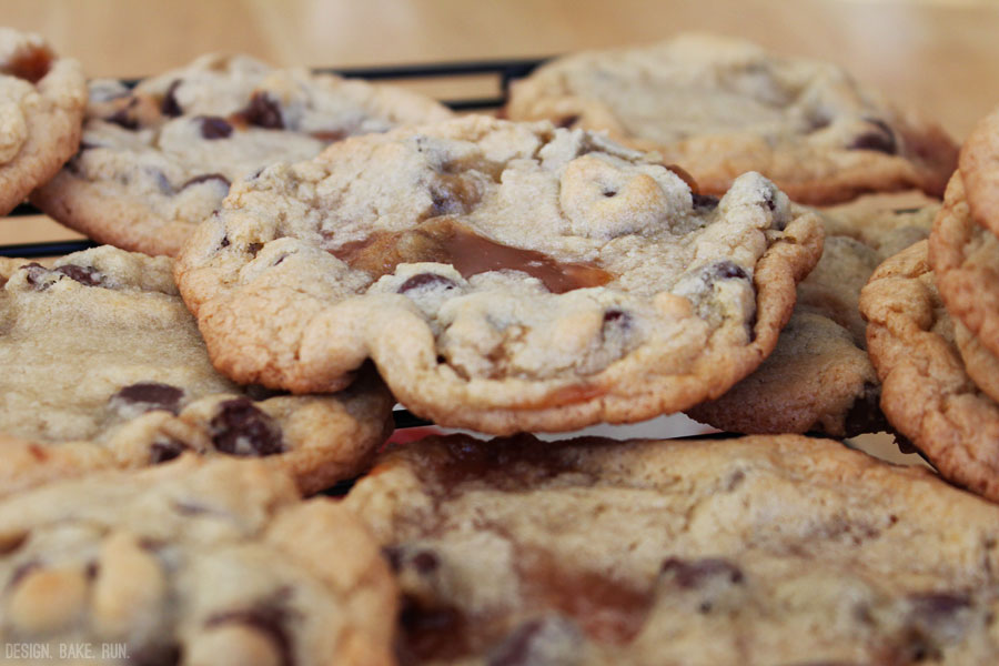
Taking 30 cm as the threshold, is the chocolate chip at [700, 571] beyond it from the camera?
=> No.
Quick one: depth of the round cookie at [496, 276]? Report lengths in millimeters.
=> ~205 mm.
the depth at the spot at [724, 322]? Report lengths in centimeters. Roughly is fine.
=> ~20 cm.
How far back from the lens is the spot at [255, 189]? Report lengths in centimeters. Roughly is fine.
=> ~22 cm.
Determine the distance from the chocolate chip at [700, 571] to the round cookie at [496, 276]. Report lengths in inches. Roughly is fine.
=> ~2 in.
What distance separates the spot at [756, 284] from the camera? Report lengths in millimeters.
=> ~207 mm.
